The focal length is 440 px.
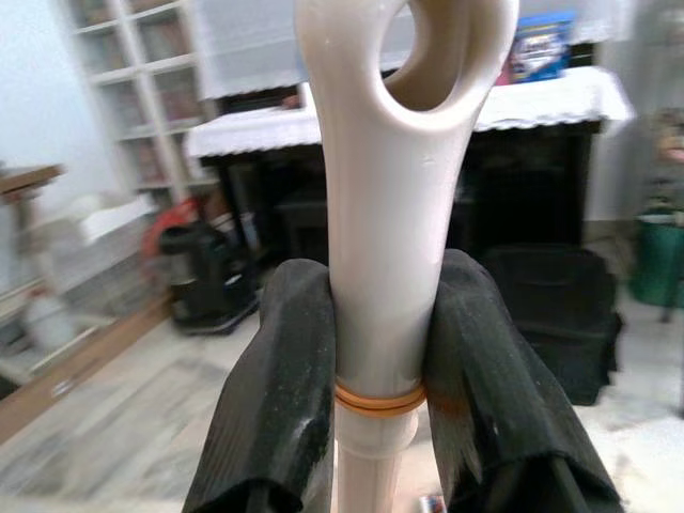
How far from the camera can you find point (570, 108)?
43.93 inches

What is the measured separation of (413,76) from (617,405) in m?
1.199

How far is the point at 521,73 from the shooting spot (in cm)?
119.4

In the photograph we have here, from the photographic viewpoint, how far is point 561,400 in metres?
0.065

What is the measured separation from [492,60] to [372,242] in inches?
1.26

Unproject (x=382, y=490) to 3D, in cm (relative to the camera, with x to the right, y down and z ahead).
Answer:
(1.0, 6.5, 12.1)

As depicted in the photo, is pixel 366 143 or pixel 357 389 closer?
pixel 366 143

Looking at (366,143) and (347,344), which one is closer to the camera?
(366,143)

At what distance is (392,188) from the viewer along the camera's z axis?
6.5 cm

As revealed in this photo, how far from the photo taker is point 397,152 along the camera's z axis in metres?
0.062

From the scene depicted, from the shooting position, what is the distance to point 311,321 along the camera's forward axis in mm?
72

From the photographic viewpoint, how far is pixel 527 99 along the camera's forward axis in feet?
3.769

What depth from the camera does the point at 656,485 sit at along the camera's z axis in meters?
0.865

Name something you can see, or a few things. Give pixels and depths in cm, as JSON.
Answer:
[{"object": "cream broom handle", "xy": [391, 213], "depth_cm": 6.7}]

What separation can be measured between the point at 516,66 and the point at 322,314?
1327mm

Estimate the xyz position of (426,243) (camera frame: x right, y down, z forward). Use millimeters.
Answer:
(13, -2, 72)

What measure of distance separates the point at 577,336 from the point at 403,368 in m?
1.001
